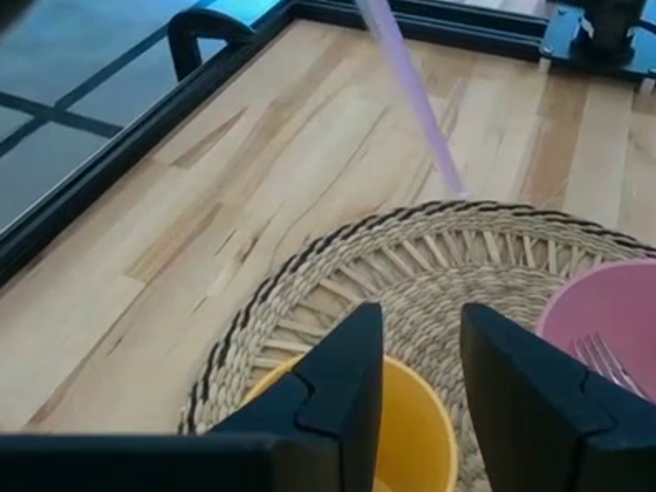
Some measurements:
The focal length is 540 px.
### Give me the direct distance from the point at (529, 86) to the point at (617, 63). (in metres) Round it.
0.09 m

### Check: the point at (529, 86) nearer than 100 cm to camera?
Yes

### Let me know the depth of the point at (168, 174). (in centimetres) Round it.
48 cm

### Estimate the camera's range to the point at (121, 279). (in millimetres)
398 mm

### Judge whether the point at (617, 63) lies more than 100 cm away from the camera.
No

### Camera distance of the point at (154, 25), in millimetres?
2610 mm

